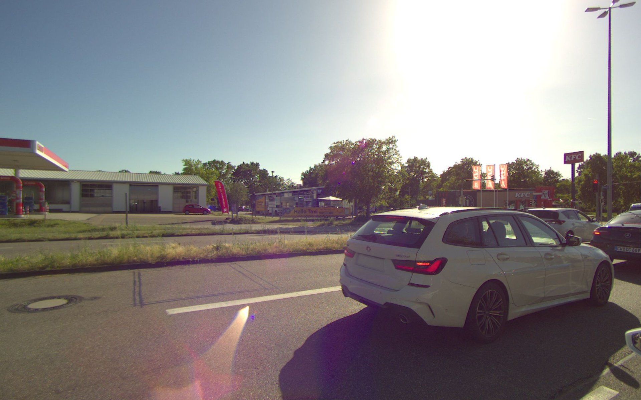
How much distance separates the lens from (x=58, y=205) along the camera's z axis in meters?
45.3

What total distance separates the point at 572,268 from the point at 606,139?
23.5 m

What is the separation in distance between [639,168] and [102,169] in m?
99.2

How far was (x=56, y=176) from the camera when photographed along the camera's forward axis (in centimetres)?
4488

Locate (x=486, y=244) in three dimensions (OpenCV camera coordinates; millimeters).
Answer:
(1826, 452, 3675)

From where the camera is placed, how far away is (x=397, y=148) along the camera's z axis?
32.3m

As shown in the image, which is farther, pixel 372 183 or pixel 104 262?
pixel 372 183

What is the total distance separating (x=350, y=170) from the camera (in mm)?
30543

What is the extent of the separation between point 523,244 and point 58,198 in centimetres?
5719

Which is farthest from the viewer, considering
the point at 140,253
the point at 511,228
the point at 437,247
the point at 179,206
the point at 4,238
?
the point at 179,206

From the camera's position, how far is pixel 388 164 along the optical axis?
33.8 metres

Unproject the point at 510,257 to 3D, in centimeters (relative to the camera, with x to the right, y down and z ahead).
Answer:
(221, 63, 388)

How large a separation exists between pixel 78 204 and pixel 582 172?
83350mm

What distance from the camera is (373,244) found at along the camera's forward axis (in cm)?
373

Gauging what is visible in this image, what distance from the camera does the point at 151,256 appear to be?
7798 mm

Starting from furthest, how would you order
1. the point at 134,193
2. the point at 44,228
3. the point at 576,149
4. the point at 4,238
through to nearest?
1. the point at 576,149
2. the point at 134,193
3. the point at 44,228
4. the point at 4,238

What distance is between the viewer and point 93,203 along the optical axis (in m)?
47.6

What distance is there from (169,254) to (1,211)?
100.0ft

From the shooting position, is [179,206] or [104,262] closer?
[104,262]

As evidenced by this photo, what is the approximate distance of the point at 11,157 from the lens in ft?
102

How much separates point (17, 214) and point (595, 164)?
81351 millimetres

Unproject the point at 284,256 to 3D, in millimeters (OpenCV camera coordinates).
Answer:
(-1042, 1402, 8880)

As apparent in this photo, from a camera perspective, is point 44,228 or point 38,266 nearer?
point 38,266
